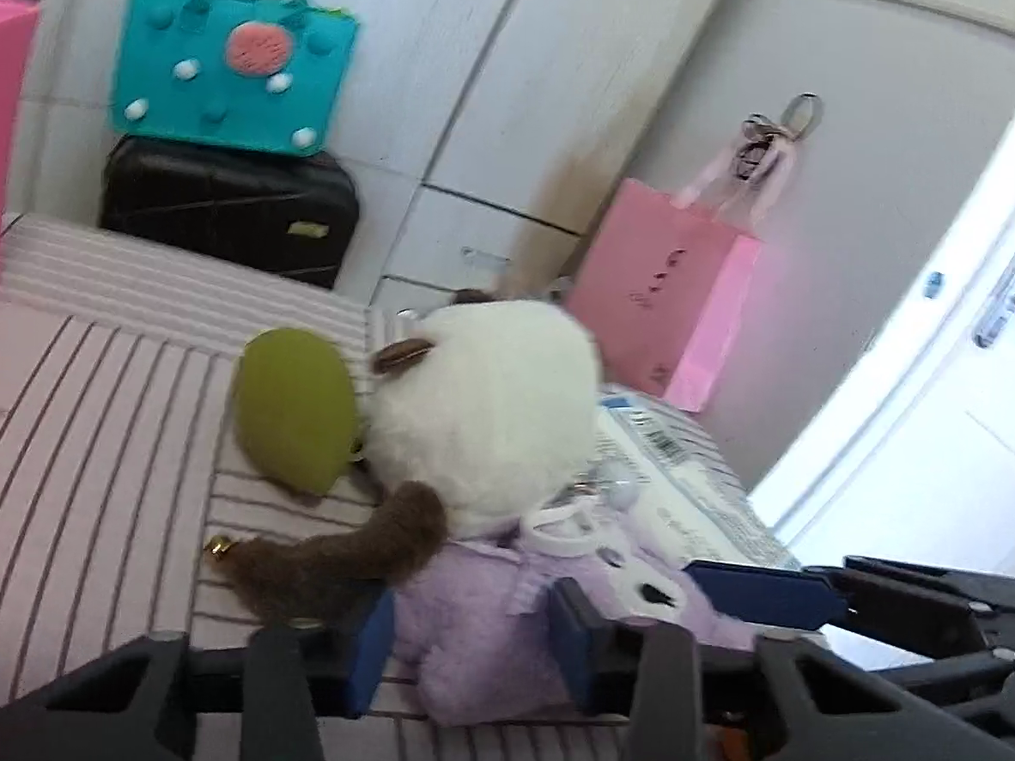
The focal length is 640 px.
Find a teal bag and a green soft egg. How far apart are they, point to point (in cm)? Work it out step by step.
Teal bag: at (214, 65), depth: about 64.0 cm
Green soft egg: at (294, 410), depth: about 18.7 cm
Offset across the image: about 52.4 cm
Depth offset = 64.0 - 18.7 = 45.3 cm
Straight-line distance = sqrt(offset across the image^2 + depth offset^2) = sqrt(52.4^2 + 45.3^2) = 69.3 cm
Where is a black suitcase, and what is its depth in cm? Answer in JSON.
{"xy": [271, 213], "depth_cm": 76.4}
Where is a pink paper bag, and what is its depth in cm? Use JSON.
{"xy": [662, 283], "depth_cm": 86.8}
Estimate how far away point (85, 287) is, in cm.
22.3
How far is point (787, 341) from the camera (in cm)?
74.3
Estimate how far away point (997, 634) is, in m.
0.127
